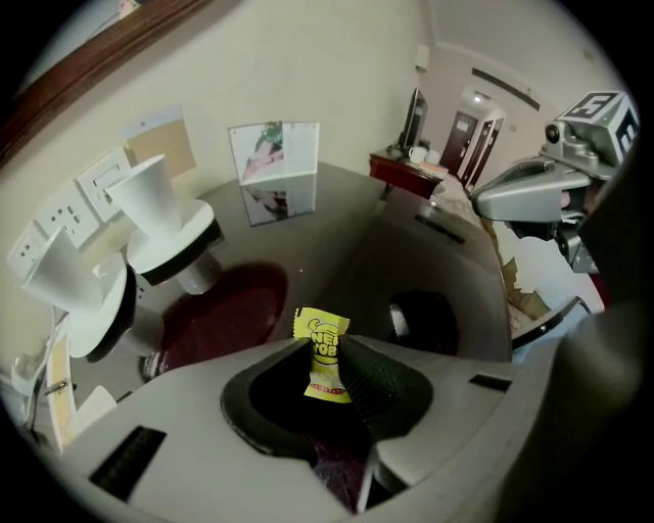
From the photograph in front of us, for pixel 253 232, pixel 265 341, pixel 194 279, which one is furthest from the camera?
pixel 253 232

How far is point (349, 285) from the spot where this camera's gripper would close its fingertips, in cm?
4.8

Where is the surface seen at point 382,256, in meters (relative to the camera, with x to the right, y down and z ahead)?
(0.070, -0.001, 0.174)

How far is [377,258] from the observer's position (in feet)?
0.564

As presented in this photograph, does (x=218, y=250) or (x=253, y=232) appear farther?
(x=253, y=232)

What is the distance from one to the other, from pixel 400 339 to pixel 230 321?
5.67 inches

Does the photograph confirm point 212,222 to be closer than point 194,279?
No

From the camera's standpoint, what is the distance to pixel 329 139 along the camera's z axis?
496 mm

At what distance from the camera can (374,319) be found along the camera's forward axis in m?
0.125

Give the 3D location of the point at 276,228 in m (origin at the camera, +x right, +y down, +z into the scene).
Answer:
(-0.060, -0.038, 0.192)

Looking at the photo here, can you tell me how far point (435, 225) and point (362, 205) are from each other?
0.137 m

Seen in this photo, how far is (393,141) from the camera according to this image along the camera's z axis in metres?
1.113

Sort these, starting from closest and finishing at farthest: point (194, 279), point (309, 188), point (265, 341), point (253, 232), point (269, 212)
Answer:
point (265, 341), point (194, 279), point (253, 232), point (269, 212), point (309, 188)

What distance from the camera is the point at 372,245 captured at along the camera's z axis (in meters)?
0.186

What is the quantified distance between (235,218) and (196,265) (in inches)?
3.50

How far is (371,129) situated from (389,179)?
333mm

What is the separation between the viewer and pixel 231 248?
0.537 feet

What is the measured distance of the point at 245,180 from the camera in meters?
0.270

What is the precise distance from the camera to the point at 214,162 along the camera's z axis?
244 mm

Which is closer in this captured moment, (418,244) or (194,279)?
(194,279)

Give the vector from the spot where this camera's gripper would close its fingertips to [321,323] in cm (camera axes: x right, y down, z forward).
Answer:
(-1.0, -0.4, 0.1)

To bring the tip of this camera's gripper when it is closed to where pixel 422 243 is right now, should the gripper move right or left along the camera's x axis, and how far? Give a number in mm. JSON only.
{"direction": "right", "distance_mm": 134}

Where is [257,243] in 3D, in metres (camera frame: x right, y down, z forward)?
(-0.078, -0.017, 0.172)

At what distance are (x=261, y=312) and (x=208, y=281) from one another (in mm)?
67

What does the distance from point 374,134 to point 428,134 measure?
260.2 centimetres

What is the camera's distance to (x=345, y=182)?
0.305 m
